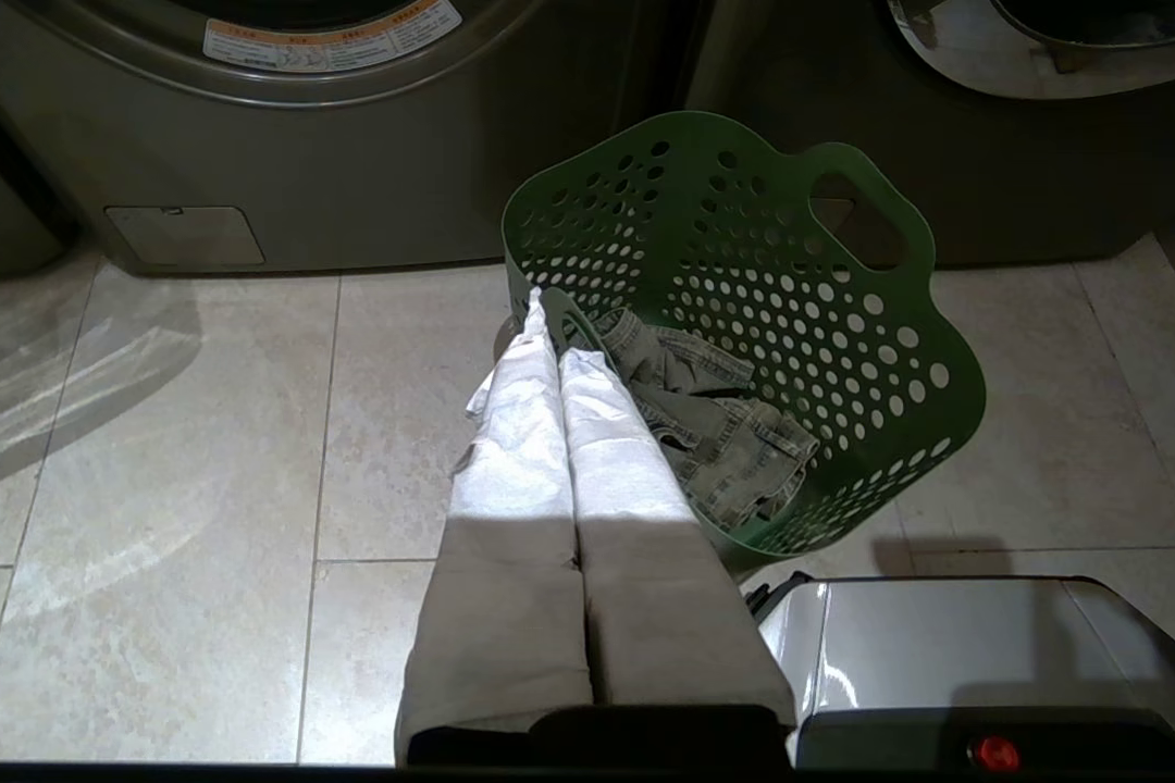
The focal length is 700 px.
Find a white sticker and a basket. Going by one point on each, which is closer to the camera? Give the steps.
White sticker: pixel (367, 45), depth ~ 64.1 cm
Basket: pixel (662, 226), depth ~ 76.9 cm
Comparison: 64.1 < 76.9
Closer to the camera: white sticker
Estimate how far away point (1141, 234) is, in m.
0.871
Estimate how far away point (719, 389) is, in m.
0.779
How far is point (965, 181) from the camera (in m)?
0.774
